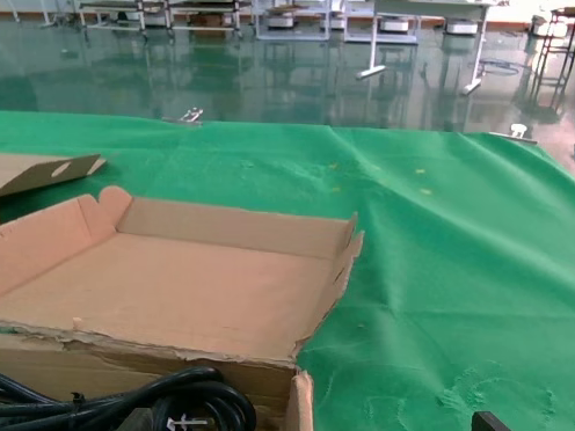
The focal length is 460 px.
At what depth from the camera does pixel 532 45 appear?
4007 mm

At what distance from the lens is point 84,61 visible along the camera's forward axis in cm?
390.1

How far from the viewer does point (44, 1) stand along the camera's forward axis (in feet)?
15.960

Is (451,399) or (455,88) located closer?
(451,399)

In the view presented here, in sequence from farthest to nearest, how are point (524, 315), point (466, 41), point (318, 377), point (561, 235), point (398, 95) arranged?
1. point (466, 41)
2. point (398, 95)
3. point (561, 235)
4. point (524, 315)
5. point (318, 377)

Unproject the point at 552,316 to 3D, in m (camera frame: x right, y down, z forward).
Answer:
(0.205, 0.079, 0.341)

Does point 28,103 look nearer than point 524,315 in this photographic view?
No

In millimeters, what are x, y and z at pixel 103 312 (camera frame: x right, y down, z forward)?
(-127, 67, 313)

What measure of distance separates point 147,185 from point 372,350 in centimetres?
35.1

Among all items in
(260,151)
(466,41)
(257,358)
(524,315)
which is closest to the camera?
(257,358)

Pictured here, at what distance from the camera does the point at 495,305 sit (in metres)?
0.355

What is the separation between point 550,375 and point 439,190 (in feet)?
0.897

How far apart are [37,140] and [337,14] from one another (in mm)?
4227

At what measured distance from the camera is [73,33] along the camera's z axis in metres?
4.807

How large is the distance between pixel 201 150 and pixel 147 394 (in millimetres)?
442

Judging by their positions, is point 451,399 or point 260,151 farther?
point 260,151

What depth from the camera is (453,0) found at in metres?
2.709

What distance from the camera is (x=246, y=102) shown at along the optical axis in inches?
118.35

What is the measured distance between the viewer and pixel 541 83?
315.8cm

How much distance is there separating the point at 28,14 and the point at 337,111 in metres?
4.089

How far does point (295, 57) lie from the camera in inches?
152.26

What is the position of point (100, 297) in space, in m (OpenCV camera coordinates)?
(-0.137, 0.060, 0.333)

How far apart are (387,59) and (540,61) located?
1.218 m
